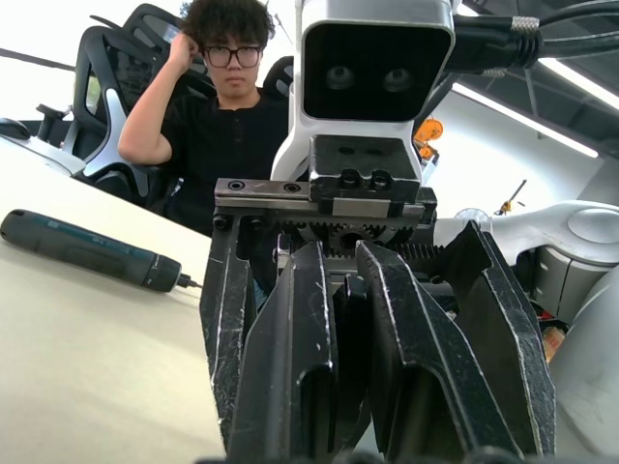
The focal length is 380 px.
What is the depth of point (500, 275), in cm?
10.5
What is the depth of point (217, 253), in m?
0.119
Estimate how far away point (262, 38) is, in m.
0.997
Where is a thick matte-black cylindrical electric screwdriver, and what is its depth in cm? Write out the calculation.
Position in the image: (88, 249)
Opposite edges: (84, 267), (95, 233)
Apparent span = √((95 − 84)² + (267 − 233)²) = 36 px
True span ≈ 3.7 cm
Depth = focal length × true span ÷ apparent span = 380 × 3.7 ÷ 36 = 39.1 cm
